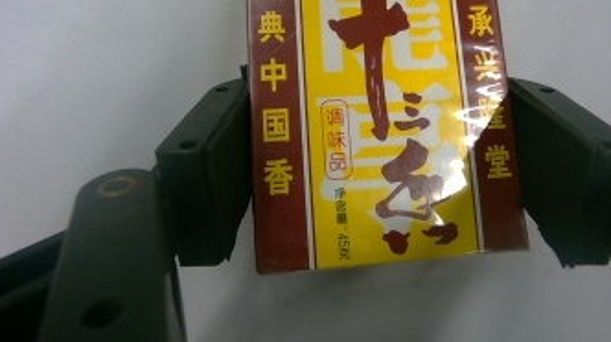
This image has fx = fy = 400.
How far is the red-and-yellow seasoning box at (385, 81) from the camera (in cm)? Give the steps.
Physical span ≈ 5.2 cm
Endpoints: (251, 88), (505, 75)
Span in the image = √((505 - 251)² + (88 - 75)²) = 254 px
Distance = focal length × physical span / span in the image = 400 × 5.2 / 254 = 8.2 cm
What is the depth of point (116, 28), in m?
0.106
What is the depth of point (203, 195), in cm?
6.2
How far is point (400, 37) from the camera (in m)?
0.082
